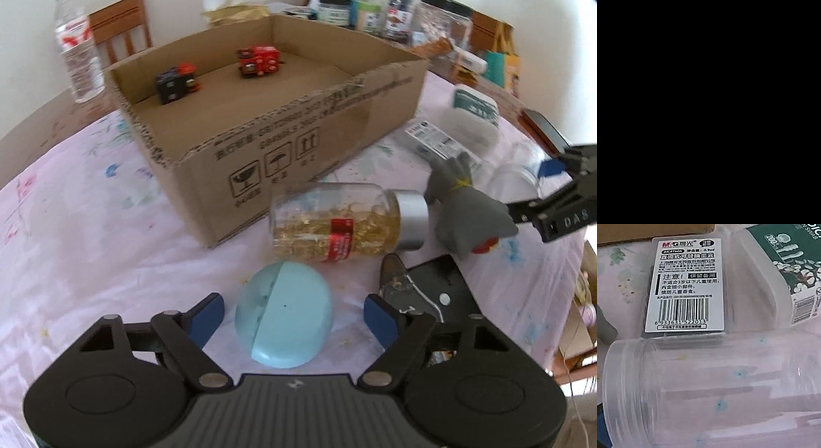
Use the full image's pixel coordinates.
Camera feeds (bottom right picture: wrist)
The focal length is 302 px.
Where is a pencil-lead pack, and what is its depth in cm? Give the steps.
Location: (686, 284)
Edges: (649, 285), (725, 283)
Size in the image = √((725 − 649)² + (285 − 283)²) = 76 px
Real size ≈ 4.7 cm
Distance = focal length × real size / size in the image = 302 × 4.7 / 76 = 18.7 cm
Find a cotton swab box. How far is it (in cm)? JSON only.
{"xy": [806, 264], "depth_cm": 15.0}
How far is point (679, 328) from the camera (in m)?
0.164
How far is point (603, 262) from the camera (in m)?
0.204
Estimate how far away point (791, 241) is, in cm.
15.9
